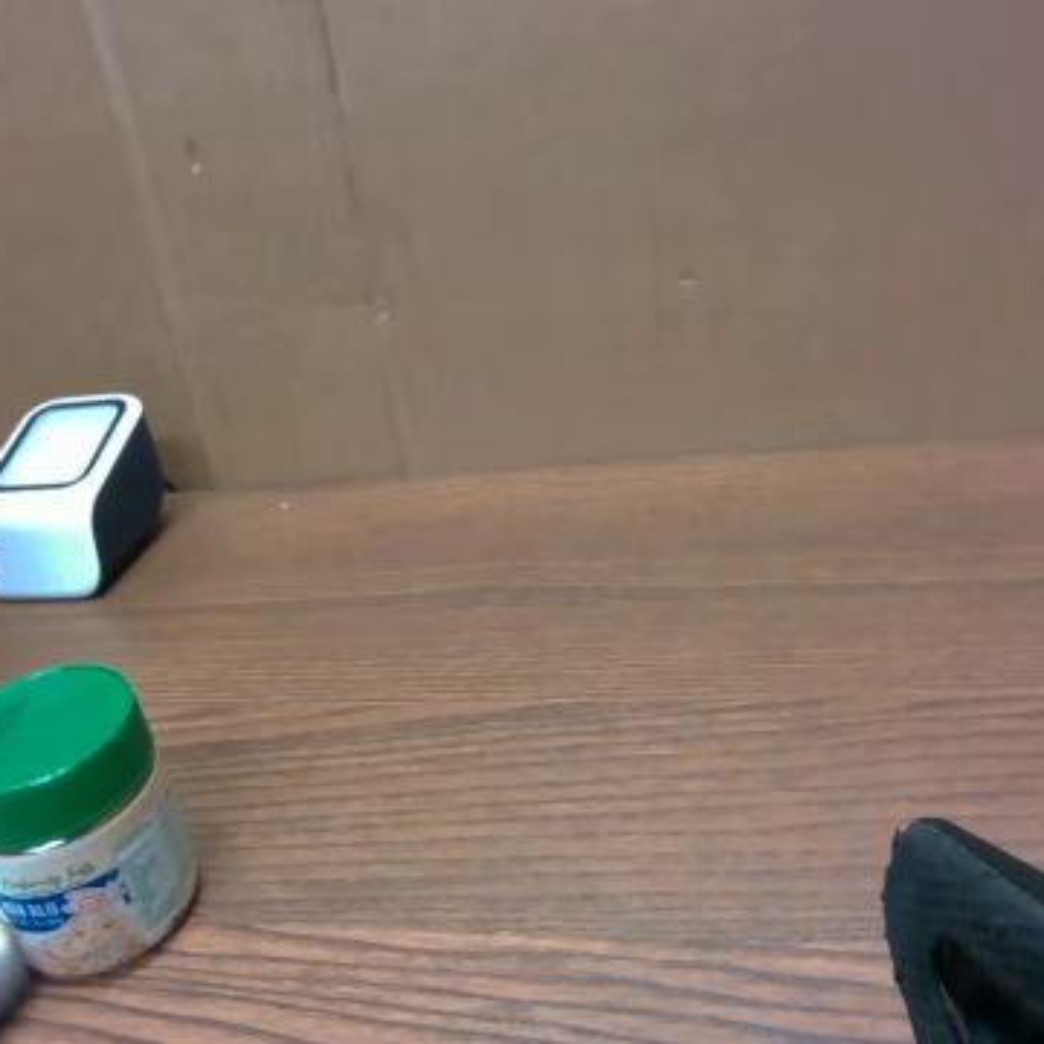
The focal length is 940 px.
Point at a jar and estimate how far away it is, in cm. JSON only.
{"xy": [44, 767], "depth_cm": 28.3}
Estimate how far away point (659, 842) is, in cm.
32.9
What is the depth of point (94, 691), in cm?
31.7
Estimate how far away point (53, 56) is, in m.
0.578
